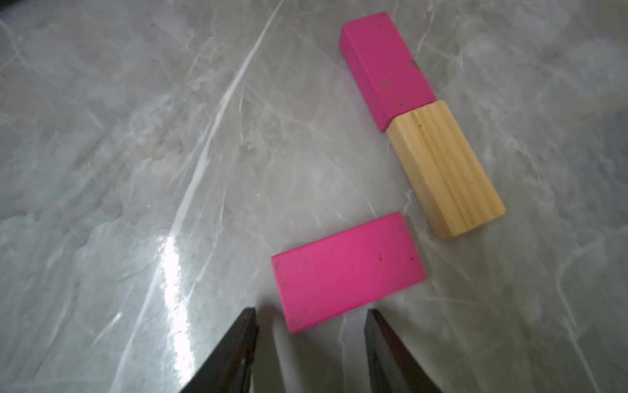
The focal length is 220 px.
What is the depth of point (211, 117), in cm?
12.4
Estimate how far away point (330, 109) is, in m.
0.13
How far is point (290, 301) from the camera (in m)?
0.09
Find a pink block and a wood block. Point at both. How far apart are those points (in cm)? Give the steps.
Pink block: at (334, 274), depth ≈ 9.1 cm
Wood block: at (454, 190), depth ≈ 10.2 cm
Difference across the image ≈ 6.5 cm
Depth difference = 10.2 - 9.1 = 1.1 cm
Distance = √(difference across the image² + depth difference²) = √(6.5² + 1.1²) = 6.6 cm
